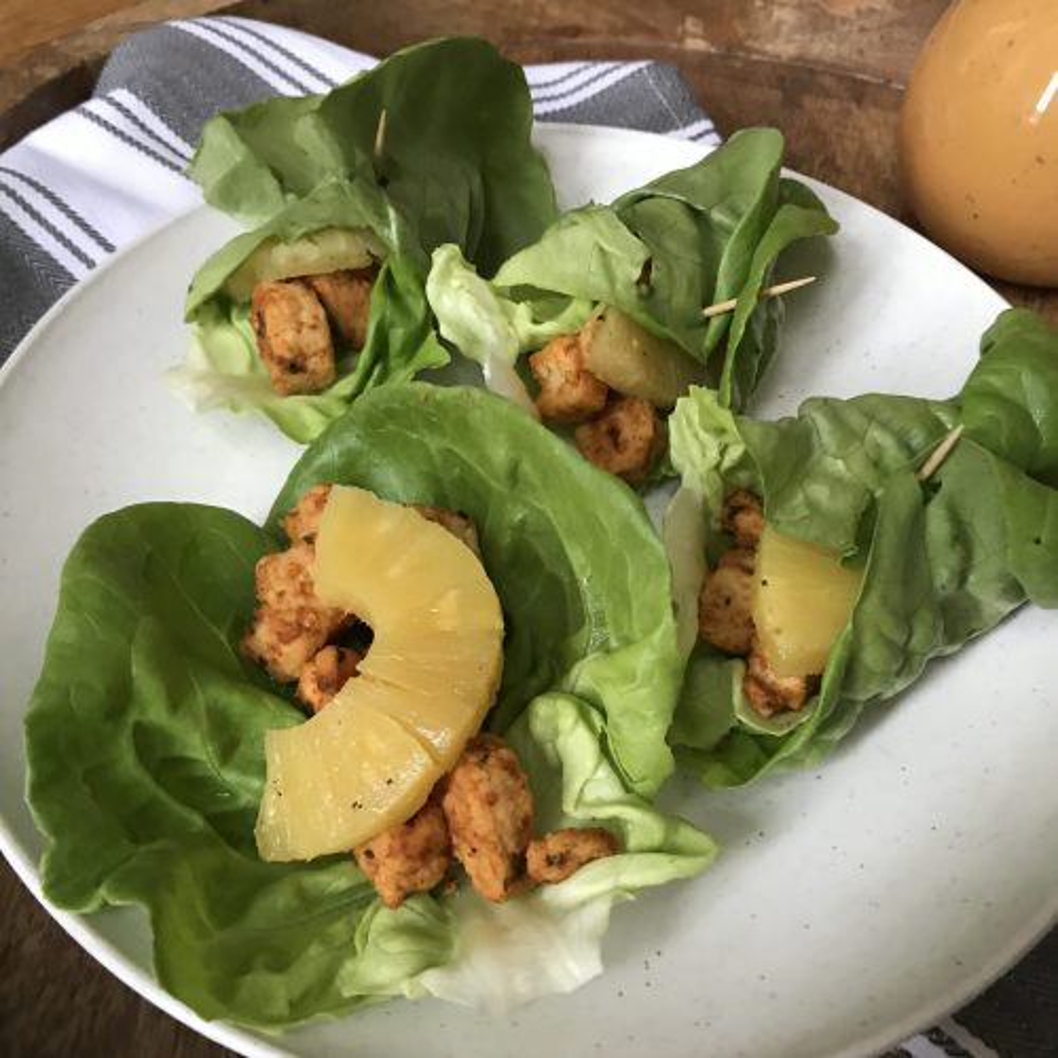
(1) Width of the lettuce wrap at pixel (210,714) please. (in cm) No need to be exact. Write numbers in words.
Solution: Thirteen centimetres.
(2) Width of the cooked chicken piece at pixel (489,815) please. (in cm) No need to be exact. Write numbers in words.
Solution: Two centimetres.
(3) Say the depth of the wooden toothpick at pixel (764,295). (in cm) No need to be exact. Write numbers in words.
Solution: Fifty-seven centimetres.
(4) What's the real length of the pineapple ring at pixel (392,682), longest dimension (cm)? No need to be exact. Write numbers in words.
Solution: Eight centimetres.
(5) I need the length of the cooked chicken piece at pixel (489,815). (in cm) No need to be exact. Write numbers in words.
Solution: Four centimetres.
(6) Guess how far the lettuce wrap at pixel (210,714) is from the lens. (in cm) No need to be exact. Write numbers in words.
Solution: Fifty centimetres.
